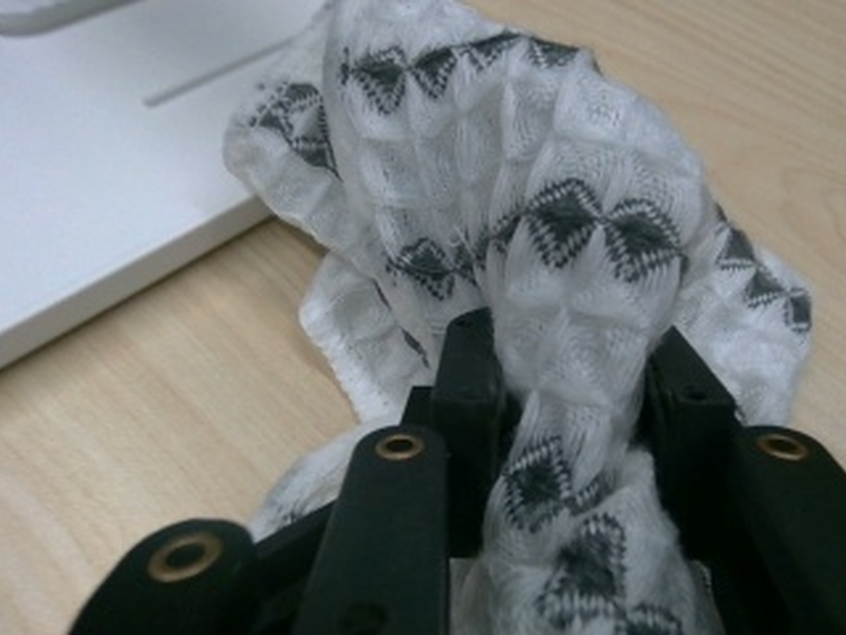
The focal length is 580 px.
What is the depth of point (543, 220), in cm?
7.7
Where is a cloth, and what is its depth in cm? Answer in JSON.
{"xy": [490, 183], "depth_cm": 8.6}
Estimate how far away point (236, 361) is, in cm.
11.8
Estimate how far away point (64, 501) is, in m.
0.10
